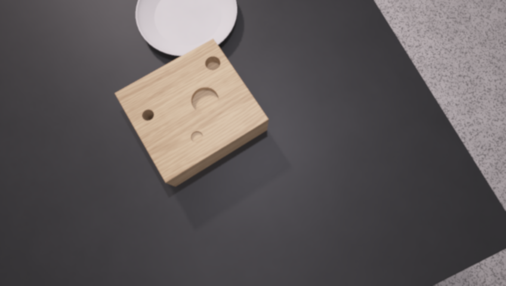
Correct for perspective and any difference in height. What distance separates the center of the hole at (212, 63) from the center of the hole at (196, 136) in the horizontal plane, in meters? about 0.10 metres
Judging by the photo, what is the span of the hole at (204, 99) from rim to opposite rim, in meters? about 0.03 metres
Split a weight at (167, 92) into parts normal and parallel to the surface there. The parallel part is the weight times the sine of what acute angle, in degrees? about 0 deg
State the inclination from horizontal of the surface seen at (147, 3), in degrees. about 26 deg
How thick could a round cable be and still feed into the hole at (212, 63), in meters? about 0.02 metres
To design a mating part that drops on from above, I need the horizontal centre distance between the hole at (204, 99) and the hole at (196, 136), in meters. about 0.05 metres
